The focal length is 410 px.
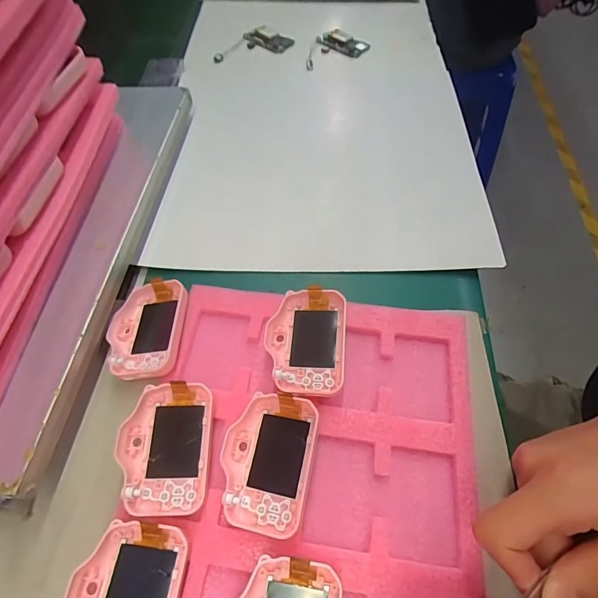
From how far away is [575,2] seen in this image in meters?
0.964

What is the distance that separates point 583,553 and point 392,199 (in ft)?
2.801

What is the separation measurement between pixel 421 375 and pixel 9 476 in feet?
0.922

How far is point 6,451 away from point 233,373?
0.490ft

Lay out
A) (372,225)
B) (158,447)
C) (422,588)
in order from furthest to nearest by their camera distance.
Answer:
(372,225), (158,447), (422,588)

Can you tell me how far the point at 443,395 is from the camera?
0.306 metres

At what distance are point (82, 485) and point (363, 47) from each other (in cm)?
60.3

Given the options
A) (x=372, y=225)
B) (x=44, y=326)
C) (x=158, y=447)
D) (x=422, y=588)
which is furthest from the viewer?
(x=372, y=225)

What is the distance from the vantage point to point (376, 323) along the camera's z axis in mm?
331

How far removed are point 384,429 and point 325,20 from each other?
29.15 inches

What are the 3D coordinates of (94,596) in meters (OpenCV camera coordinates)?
(-0.119, 0.173, 0.236)

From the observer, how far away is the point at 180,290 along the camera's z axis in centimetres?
34.2

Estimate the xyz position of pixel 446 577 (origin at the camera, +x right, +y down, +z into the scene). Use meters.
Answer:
(0.087, 0.164, 0.240)

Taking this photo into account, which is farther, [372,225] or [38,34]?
[372,225]

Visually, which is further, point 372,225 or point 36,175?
point 372,225

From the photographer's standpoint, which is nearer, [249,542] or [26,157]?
[249,542]

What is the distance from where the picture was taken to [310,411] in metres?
0.277

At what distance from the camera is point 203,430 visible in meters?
0.285

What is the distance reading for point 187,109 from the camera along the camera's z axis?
45.9 centimetres

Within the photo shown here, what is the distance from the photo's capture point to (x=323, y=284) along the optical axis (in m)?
0.381

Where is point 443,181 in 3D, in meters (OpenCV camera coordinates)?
(0.345, -0.280, 0.975)

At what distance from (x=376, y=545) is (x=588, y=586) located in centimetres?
10.8

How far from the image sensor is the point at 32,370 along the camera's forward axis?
29.1cm
